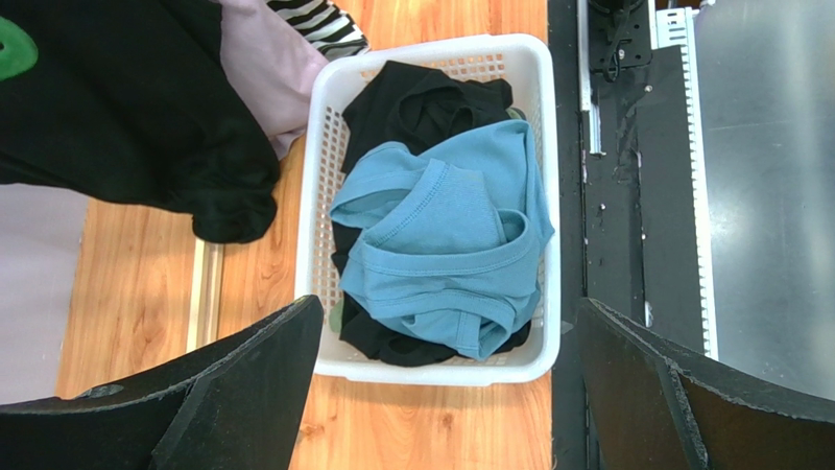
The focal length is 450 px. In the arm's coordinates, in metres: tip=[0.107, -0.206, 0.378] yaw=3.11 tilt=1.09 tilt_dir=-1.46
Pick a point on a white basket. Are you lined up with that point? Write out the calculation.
White basket: pixel (482, 57)
Where the gripper would land, going straight down: (531, 333)
Gap right in the picture ≈ -0.043 m
Gap up in the picture ≈ 0.289 m
Picture right, in the arm's axes = (cos(yaw), sin(yaw)) = (cos(3.11), sin(3.11)) = (-1.000, 0.032)
Picture up, in the arm's axes = (-sin(yaw), cos(yaw)) = (-0.032, -1.000)
Move = gap right * picture right + gap up * picture up = -0.043 * (-1.000, 0.032) + 0.289 * (-0.032, -1.000) = (0.034, -0.290) m
Goal = tip + move = (0.107, -0.206) + (0.034, -0.290) = (0.141, -0.496) m
Length of the move = sqrt(0.034^2 + (-0.290)^2) = 0.292 m
Lined up (within 0.02 m)? 0.292 >= 0.02, so no
